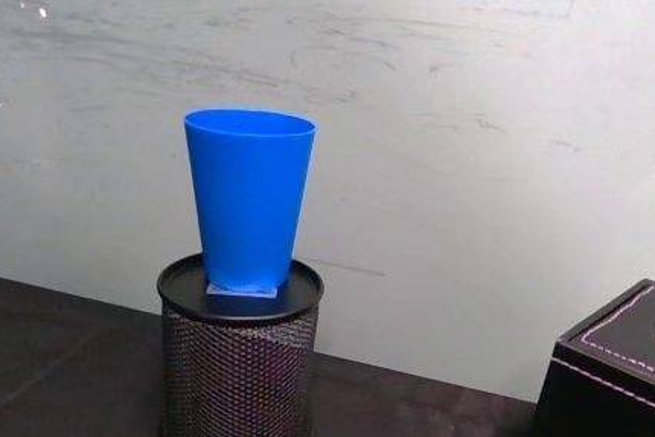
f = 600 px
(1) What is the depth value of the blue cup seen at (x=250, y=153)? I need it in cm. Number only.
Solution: 26.5
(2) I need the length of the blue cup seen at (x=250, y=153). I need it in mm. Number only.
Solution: 95
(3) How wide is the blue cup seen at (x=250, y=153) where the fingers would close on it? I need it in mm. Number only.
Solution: 51
